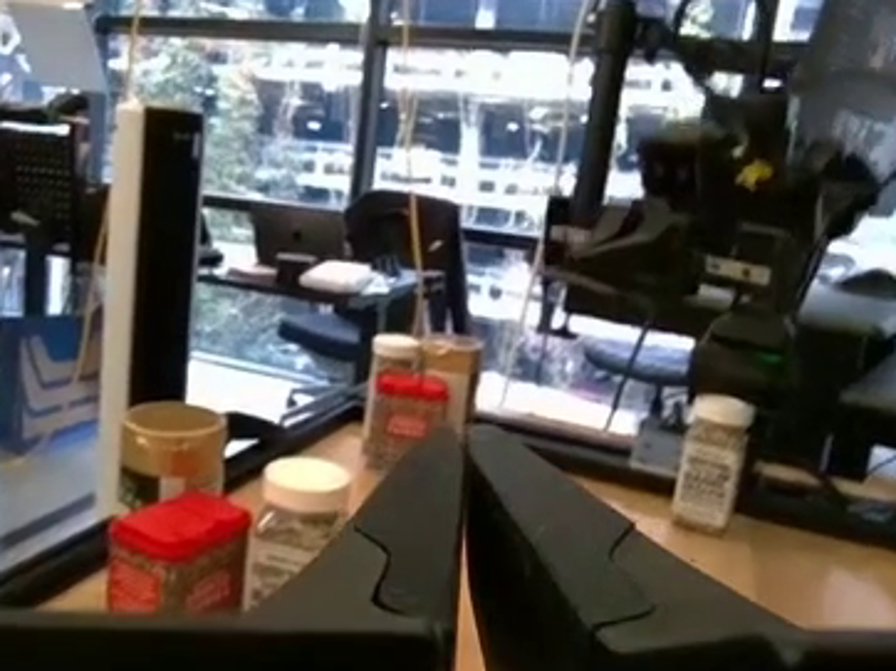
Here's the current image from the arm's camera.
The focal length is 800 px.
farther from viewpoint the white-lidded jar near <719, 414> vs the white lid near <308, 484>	white-lidded jar
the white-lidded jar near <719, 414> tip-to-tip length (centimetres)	11
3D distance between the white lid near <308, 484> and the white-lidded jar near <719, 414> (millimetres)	399
